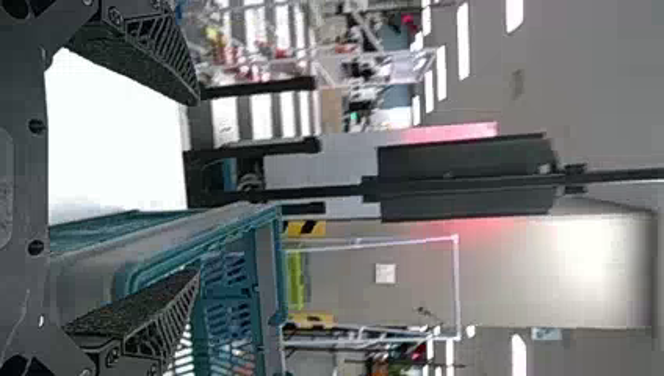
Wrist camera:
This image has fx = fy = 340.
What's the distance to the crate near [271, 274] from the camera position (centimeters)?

Roughly 49.8 cm from the viewpoint.

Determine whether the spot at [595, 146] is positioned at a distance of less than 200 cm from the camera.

No.

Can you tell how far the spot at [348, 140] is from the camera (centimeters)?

Close to 225.5 cm.

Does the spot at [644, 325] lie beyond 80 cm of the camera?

Yes.

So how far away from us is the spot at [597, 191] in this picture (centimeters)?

Looks like 241.9 cm.

